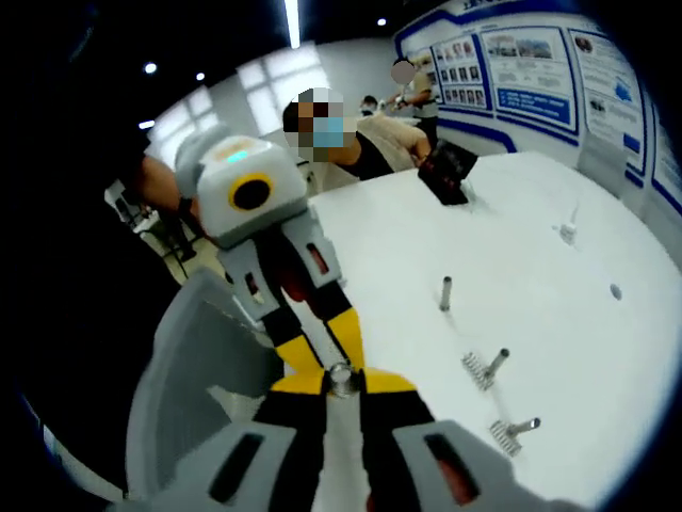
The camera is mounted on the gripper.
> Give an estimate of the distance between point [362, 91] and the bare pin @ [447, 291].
446.4 centimeters.
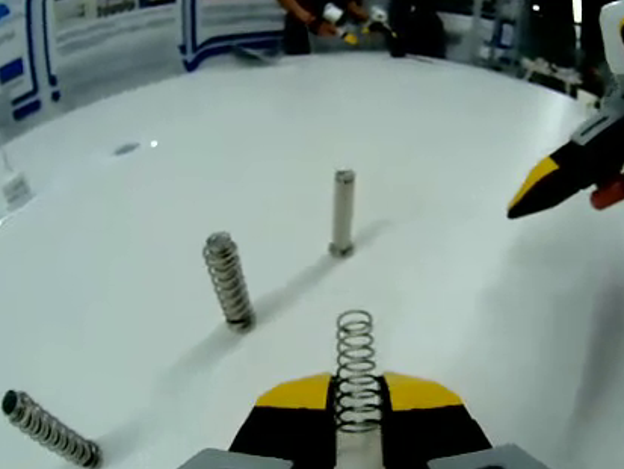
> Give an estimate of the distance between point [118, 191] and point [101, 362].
20.2 centimeters.
